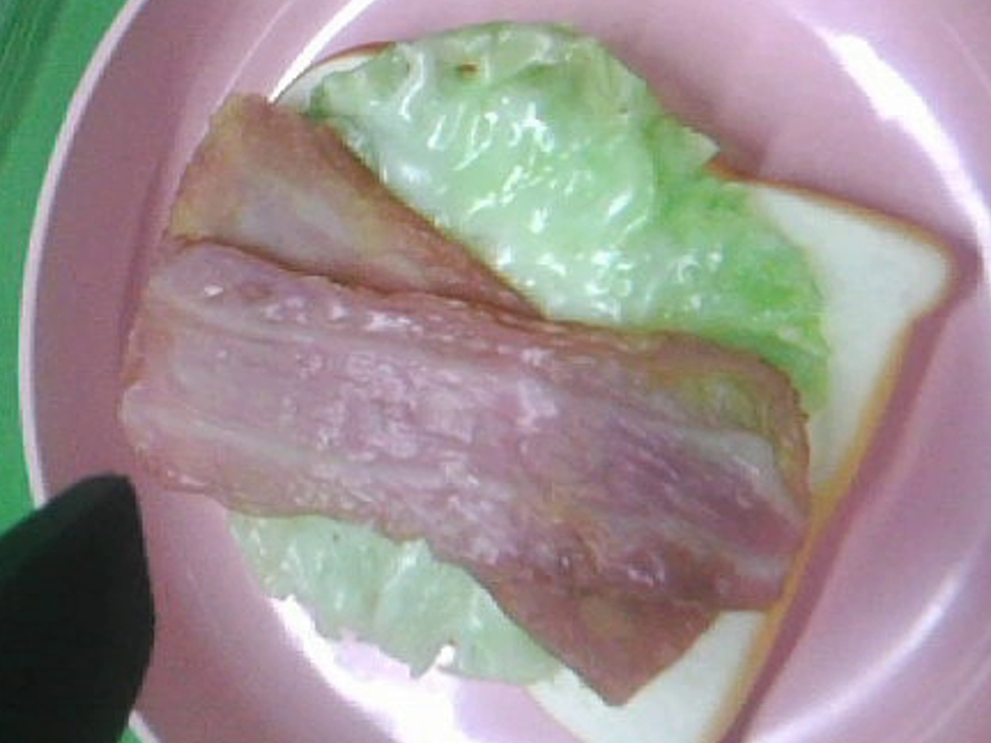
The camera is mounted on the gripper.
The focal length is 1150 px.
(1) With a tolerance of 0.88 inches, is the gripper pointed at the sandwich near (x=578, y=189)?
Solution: Yes.
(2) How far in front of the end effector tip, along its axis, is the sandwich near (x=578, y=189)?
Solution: 0.090 meters.
